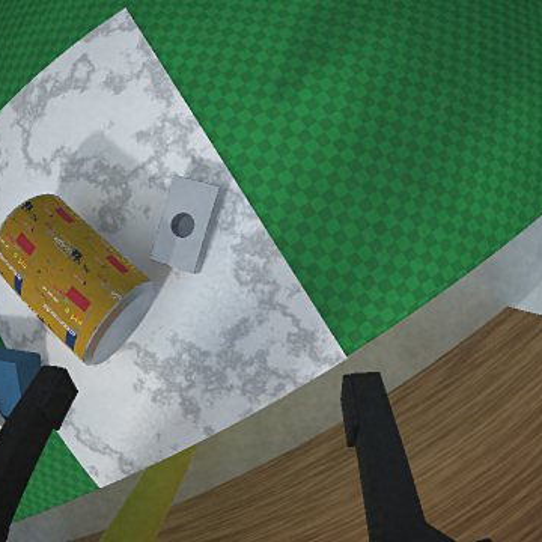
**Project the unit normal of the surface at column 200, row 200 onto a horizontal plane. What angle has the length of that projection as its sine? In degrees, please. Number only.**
0

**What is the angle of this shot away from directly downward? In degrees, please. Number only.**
4

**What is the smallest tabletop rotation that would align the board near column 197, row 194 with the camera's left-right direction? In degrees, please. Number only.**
73

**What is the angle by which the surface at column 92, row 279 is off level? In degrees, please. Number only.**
40

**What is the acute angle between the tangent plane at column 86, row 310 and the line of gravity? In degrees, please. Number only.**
77

